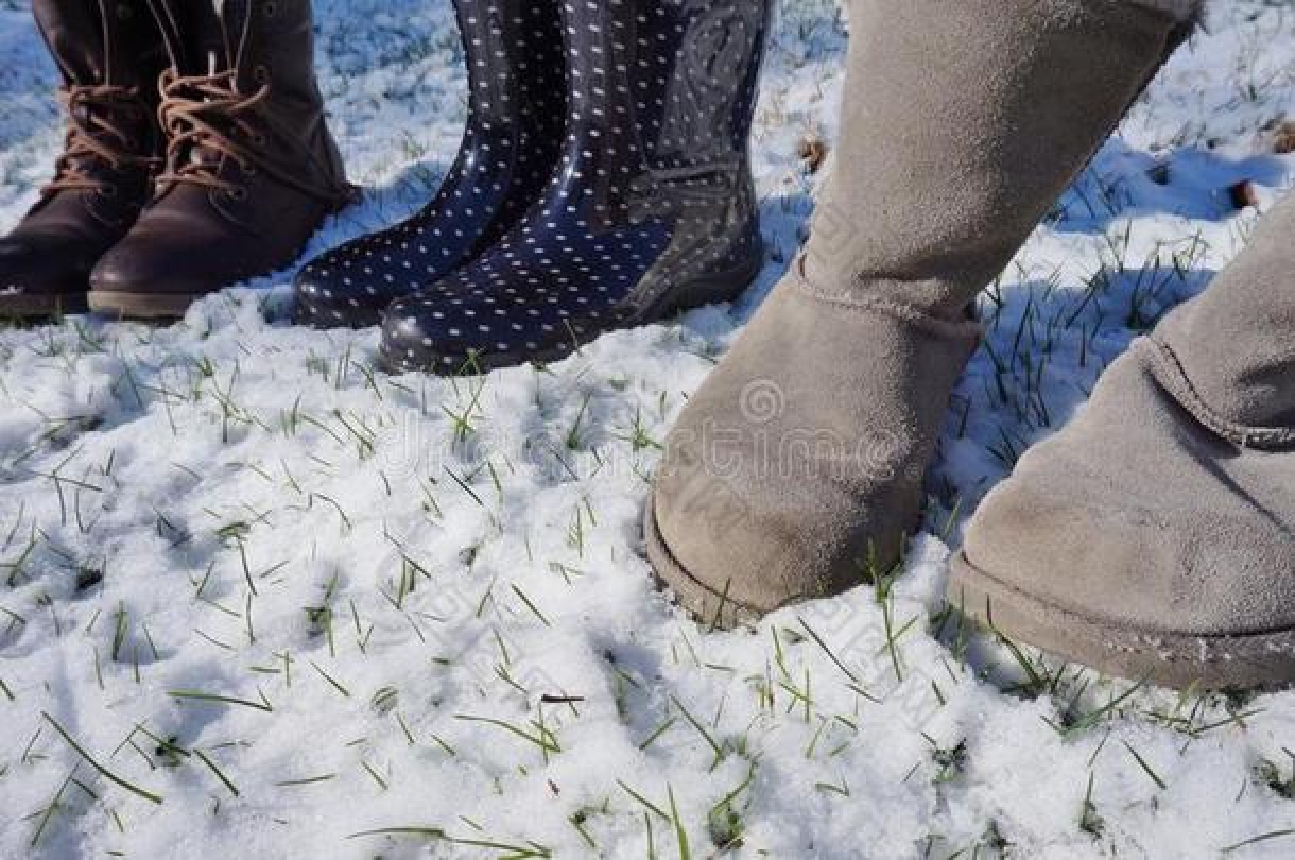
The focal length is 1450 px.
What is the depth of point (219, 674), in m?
0.695
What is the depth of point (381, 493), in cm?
78.4
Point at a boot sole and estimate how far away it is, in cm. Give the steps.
Location: (557, 353)
Edge pixels: (391, 372), (761, 270)
Size in pixels = √((761 - 391)² + (372 - 270)²) = 384 px
Actual size ≈ 25.0 cm
Distance from the camera = focal length × actual size / size in pixels = 1450 × 25.0 / 384 = 94.4 cm
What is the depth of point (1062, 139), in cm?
66.7
